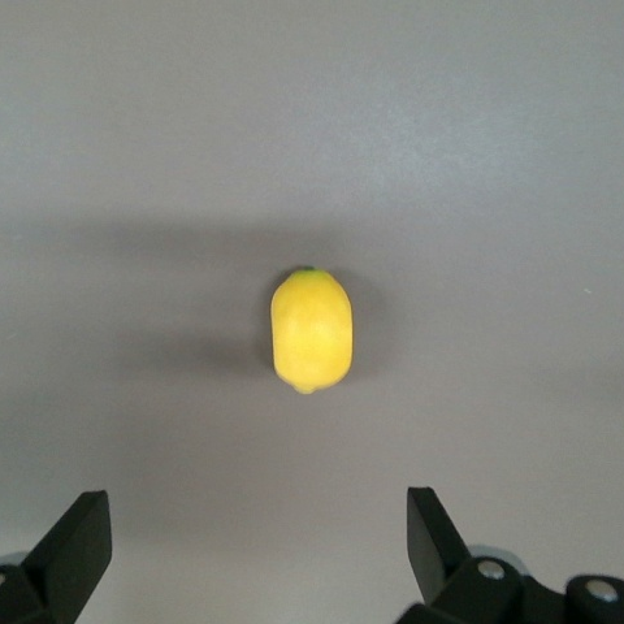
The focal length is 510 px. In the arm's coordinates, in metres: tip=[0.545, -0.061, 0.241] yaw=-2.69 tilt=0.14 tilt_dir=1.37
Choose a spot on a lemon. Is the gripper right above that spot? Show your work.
Lemon: pixel (310, 304)
Spot straight below the gripper: (296, 341)
Offset right in the picture ≈ 0.010 m
Offset up in the picture ≈ 0.024 m
Picture right, in the arm's axes = (cos(yaw), sin(yaw)) = (cos(-2.69), sin(-2.69)) = (-0.900, -0.436)
Picture up, in the arm's axes = (-sin(yaw), cos(yaw)) = (0.436, -0.900)
Move = offset right · picture right + offset up · picture up = 0.010 · (-0.900, -0.436) + 0.024 · (0.436, -0.900) = (0.001, -0.026) m
Goal = tip + move = (0.545, -0.061) + (0.001, -0.026) = (0.546, -0.087) m
Length of the move = √(0.001² + (-0.026)²) = 0.026 m
Lined up (within 0.02 m)? 0.026 ≥ 0.02, so no
